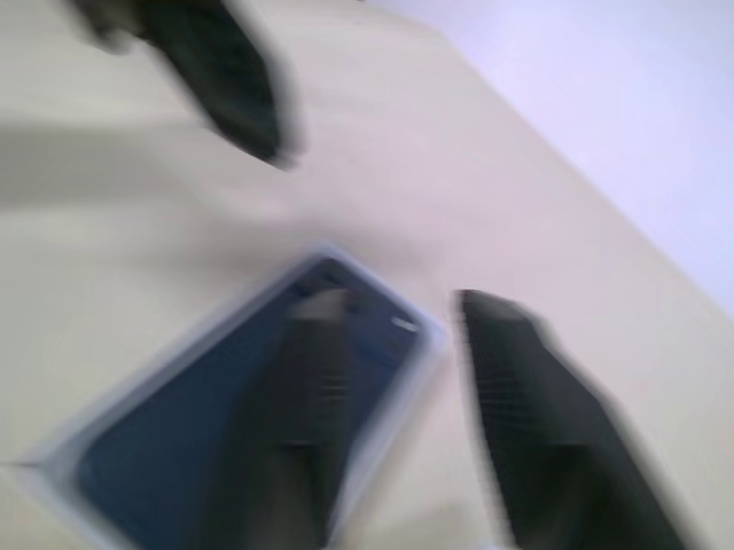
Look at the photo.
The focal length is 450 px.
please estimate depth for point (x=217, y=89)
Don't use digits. Fifteen centimetres
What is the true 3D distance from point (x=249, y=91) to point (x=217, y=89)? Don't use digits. One centimetre
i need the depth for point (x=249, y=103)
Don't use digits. Fifteen centimetres
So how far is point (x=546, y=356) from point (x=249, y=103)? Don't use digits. Thirteen centimetres
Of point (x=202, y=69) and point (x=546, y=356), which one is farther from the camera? Point (x=202, y=69)
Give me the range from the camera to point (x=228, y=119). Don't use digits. Fifteen centimetres
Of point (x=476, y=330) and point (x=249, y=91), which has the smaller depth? Point (x=476, y=330)
